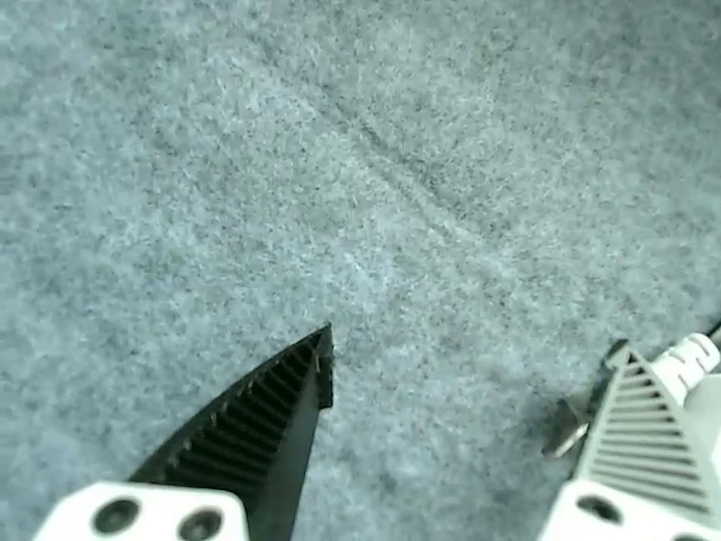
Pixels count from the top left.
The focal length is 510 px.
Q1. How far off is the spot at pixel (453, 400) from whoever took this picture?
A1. 118 mm or so.

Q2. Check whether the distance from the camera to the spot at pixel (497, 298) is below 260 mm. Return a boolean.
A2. true

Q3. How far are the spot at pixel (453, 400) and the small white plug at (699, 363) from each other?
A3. ~65 mm

